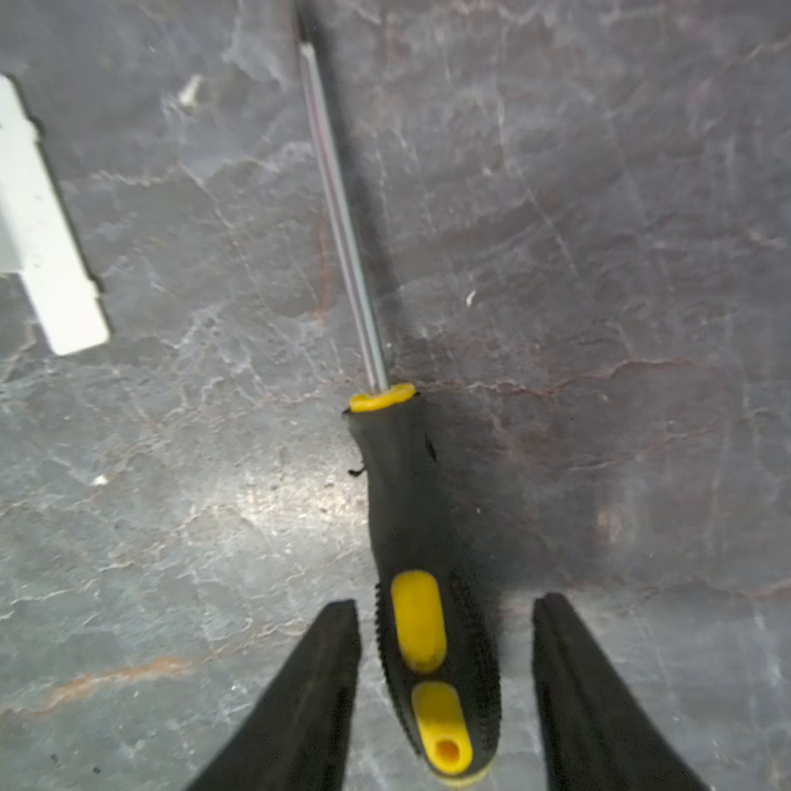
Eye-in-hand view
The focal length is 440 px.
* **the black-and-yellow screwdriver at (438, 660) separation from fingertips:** 0.005m
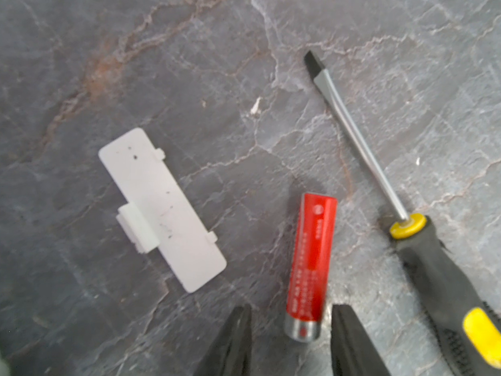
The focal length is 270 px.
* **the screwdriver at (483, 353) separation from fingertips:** 0.073m
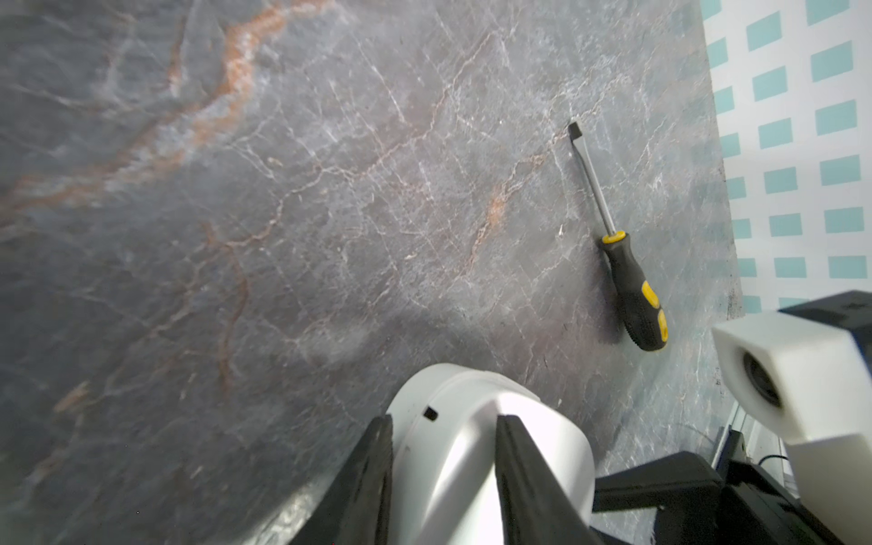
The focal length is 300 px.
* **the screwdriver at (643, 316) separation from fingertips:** 0.173m
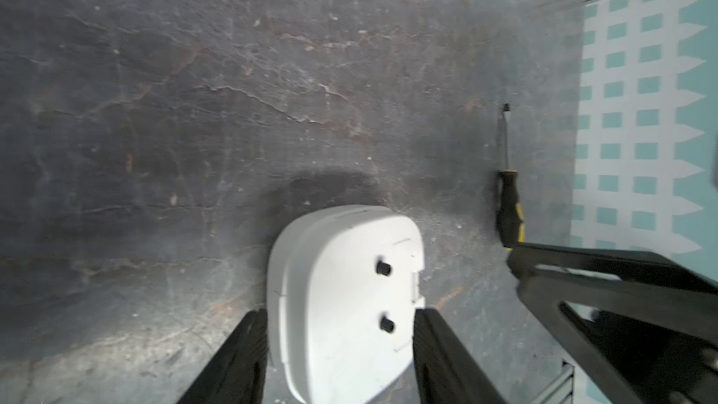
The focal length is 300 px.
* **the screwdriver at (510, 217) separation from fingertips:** 0.300m
